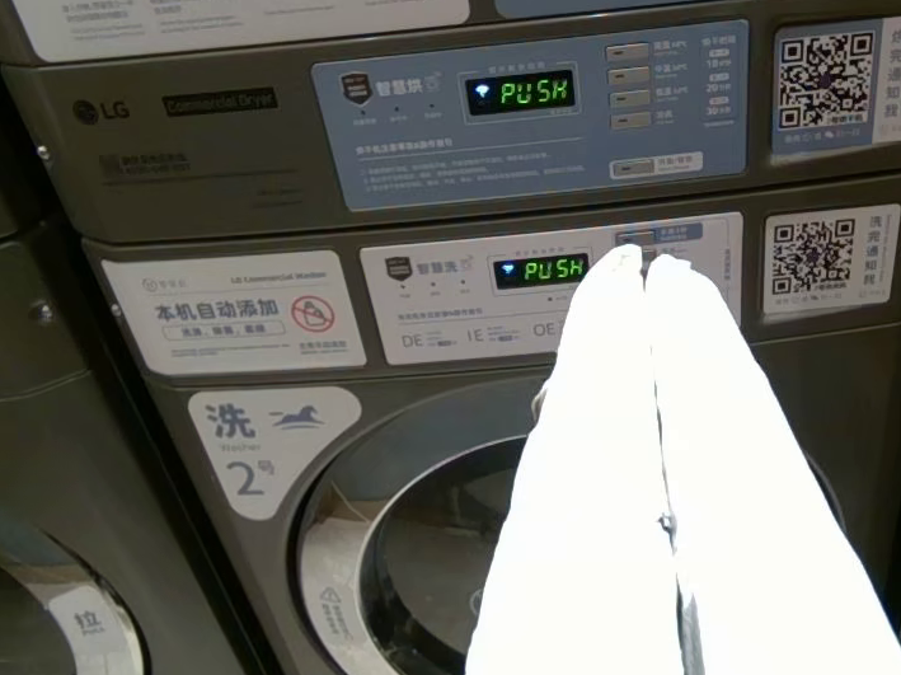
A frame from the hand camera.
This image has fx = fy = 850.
**Question:** Does the QR code sticker seen at (824, 71) stretch wider than 3 centimeters?
**Answer:** yes

**Question:** How far are the display seen at (524, 90) and the QR code sticker seen at (824, 71) from each other?
**Answer:** 19.9 centimeters

**Question:** Tell me the distance from the camera to the display seen at (524, 90).
**Answer:** 55.3 centimeters

